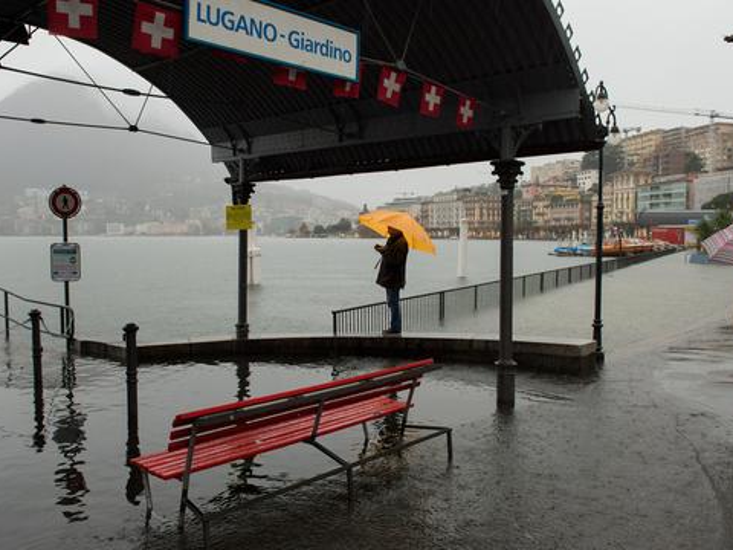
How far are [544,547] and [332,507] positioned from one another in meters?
1.61

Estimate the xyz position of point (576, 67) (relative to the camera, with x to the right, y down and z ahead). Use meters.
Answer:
(2.39, -2.35, 7.96)

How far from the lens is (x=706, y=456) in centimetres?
676

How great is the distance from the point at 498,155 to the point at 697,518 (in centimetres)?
578

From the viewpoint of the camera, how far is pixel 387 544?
477 centimetres

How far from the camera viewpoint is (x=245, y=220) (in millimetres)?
11627

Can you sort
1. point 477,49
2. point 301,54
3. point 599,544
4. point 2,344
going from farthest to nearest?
point 2,344 → point 477,49 → point 301,54 → point 599,544

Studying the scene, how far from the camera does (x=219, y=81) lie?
1063cm

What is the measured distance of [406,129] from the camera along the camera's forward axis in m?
9.64

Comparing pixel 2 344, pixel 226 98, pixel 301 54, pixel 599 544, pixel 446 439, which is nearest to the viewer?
pixel 599 544

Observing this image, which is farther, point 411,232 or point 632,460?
point 411,232

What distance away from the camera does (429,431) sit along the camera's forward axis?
7.68m

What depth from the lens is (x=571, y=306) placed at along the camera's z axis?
26.2 m

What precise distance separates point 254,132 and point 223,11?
6792 millimetres

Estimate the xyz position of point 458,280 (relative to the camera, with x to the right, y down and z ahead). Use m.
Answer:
(10.12, 0.58, 76.62)

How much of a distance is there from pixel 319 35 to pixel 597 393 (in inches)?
244

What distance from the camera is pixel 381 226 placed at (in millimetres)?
11902

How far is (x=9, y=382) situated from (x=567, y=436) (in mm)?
7733

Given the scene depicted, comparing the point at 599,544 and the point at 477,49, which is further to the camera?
the point at 477,49

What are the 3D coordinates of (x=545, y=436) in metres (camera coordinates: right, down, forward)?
(1.90, 1.71, 7.42)

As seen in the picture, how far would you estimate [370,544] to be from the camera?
4.77m

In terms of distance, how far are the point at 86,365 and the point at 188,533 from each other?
7.22 m
